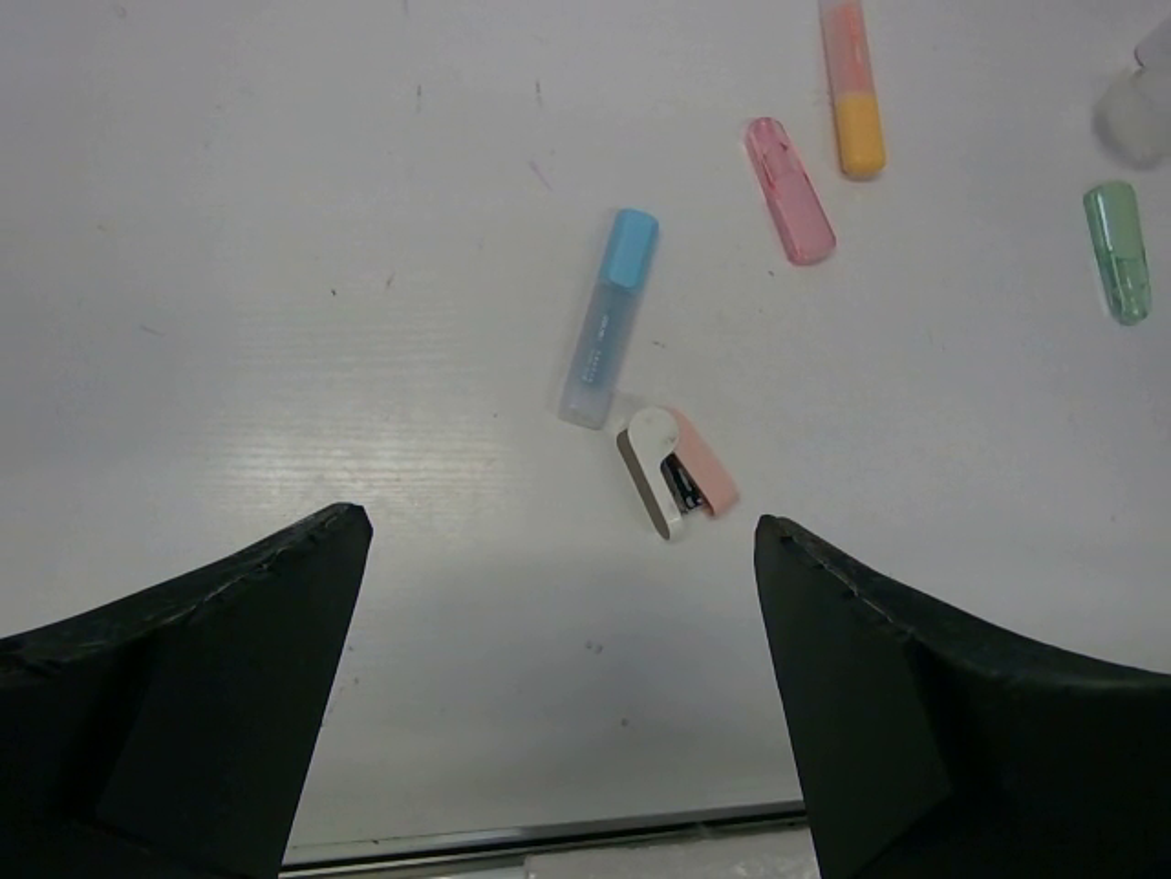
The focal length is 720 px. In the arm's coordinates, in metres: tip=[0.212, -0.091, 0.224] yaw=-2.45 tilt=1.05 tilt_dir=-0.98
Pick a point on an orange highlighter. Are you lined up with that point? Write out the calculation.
Orange highlighter: at (844, 28)
Going straight down, the gripper lands at: (499, 546)
Error right in the image ≈ 0.186 m
Error up in the image ≈ 0.295 m
Image right, in the arm's axes = (cos(yaw), sin(yaw)) = (cos(-2.45), sin(-2.45)) = (-0.770, -0.638)
Image up, in the arm's axes = (-sin(yaw), cos(yaw)) = (0.638, -0.770)
Move = error right · image right + error up · image up = 0.186 · (-0.770, -0.638) + 0.295 · (0.638, -0.770) = (0.045, -0.346) m
New position = tip + move = (0.212, -0.091) + (0.045, -0.346) = (0.257, -0.437) m
Distance to move = √(0.045² + (-0.346)²) = 0.349 m
Lined up (within 0.02 m)? 0.349 ≥ 0.02, so no
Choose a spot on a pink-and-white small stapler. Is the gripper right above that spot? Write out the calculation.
Pink-and-white small stapler: at (681, 477)
Going straight down, the gripper lands at: (499, 546)
Error right in the image ≈ 0.086 m
Error up in the image ≈ 0.034 m
Image right, in the arm's axes = (cos(yaw), sin(yaw)) = (cos(-2.45), sin(-2.45)) = (-0.770, -0.638)
Image up, in the arm's axes = (-sin(yaw), cos(yaw)) = (0.638, -0.770)
Move = error right · image right + error up · image up = 0.086 · (-0.770, -0.638) + 0.034 · (0.638, -0.770) = (-0.045, -0.081) m
New position = tip + move = (0.212, -0.091) + (-0.045, -0.081) = (0.167, -0.172) m
Distance to move = √((-0.045)² + (-0.081)²) = 0.093 m
Lined up (within 0.02 m)? 0.093 ≥ 0.02, so no
